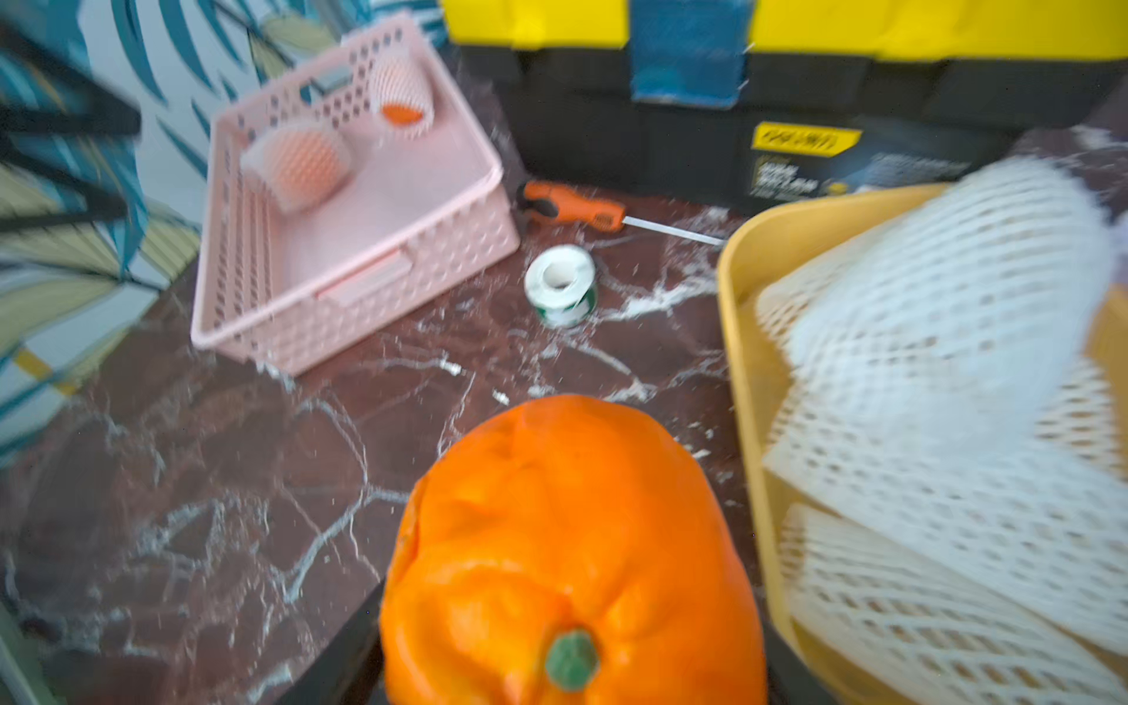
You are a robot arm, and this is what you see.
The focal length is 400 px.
<question>Is the width of the tape roll larger than 10 centimeters?</question>
<answer>No.</answer>
<question>From the tape roll @ 561,272, in which camera directions and by how much does the orange-handled screwdriver @ 550,199 lie? Left/right, up/down, forward/back please. In cm, please. Use signs: + is right and up and forward.</question>
<answer>(-0.9, 6.4, 3.1)</answer>
